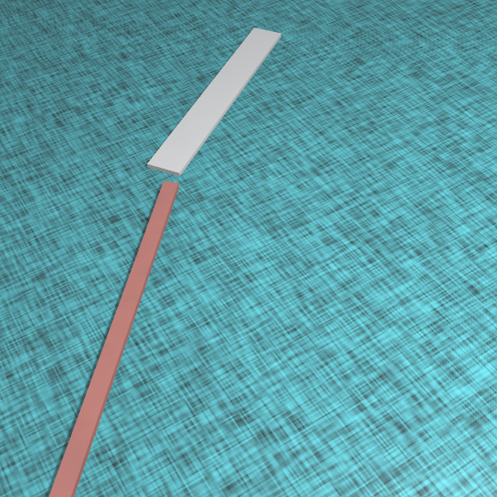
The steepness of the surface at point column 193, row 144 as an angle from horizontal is 1 deg.
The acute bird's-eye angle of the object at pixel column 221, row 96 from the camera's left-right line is 67 deg.
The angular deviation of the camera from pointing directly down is 42 deg.
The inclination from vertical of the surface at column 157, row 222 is 90 deg.
